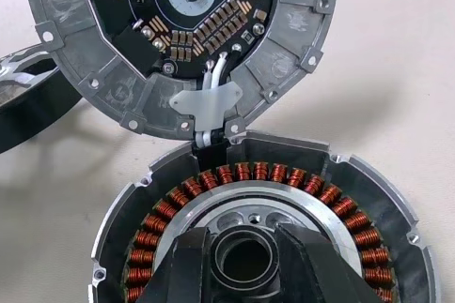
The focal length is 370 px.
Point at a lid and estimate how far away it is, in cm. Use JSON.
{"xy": [181, 56], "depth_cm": 11.5}
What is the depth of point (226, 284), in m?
0.095
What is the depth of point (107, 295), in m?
0.103
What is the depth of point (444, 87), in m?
0.163
